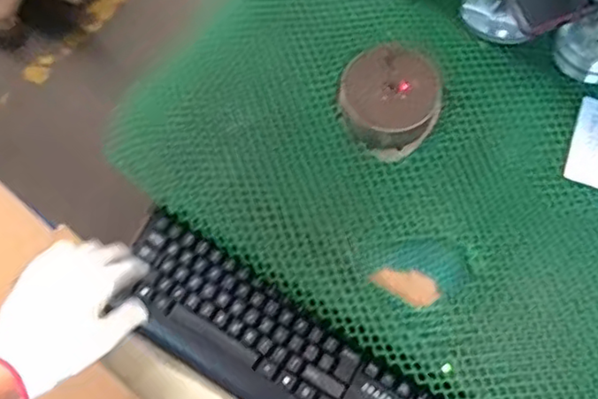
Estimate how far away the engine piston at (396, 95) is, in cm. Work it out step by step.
Edge pixels: (389, 43), (389, 162)
Real span ≈ 12.6 cm
Apparent span = 162 - 43 = 119 px
Focal length ≈ 600 px
Depth = focal length × real span / apparent span = 600 × 12.6 / 119 = 63.5 cm
